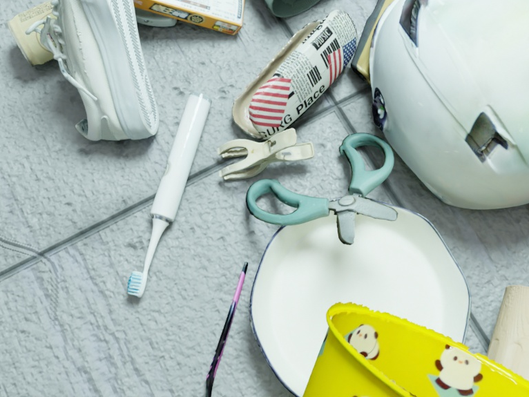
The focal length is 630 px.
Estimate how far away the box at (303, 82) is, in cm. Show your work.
Edge pixels: (351, 19), (244, 131)
Actual size across the line of sight ≈ 16.4 cm
Apparent size = √((351 − 244)² + (131 − 19)²) = 155 px
Distance = focal length × actual size / apparent size = 630 × 16.4 / 155 = 66.7 cm
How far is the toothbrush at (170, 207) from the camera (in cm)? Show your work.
Edge pixels: (202, 95), (135, 297)
Actual size across the line of sight ≈ 22.0 cm
Apparent size = √((202 − 135)² + (297 − 95)²) = 213 px
Distance = focal length × actual size / apparent size = 630 × 22.0 / 213 = 65.1 cm
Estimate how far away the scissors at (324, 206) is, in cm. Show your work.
Edge pixels: (251, 215), (389, 145)
Actual size across the line of sight ≈ 15.4 cm
Apparent size = √((389 − 251)² + (215 − 145)²) = 155 px
Distance = focal length × actual size / apparent size = 630 × 15.4 / 155 = 62.6 cm
